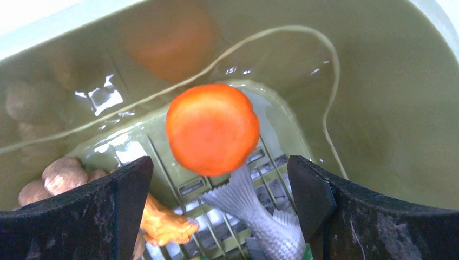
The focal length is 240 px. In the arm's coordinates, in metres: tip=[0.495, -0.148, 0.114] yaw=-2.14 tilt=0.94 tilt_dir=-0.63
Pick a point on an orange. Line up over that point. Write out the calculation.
Orange: pixel (212, 125)
Where the gripper would land: (219, 159)
Offset right in the image ~ -0.005 m
Offset up in the image ~ 0.023 m
Image right, in the arm's axes = (cos(yaw), sin(yaw)) = (cos(-2.14), sin(-2.14)) = (-0.539, -0.842)
Image up, in the arm's axes = (-sin(yaw), cos(yaw)) = (0.842, -0.539)
Move = offset right * image right + offset up * image up = -0.005 * (-0.539, -0.842) + 0.023 * (0.842, -0.539) = (0.022, -0.008) m
Goal = tip + move = (0.495, -0.148) + (0.022, -0.008) = (0.517, -0.156) m
Distance to move = sqrt(0.022**2 + (-0.008)**2) = 0.023 m
Already lined up (within 0.02 m)? 0.023 >= 0.02, so no
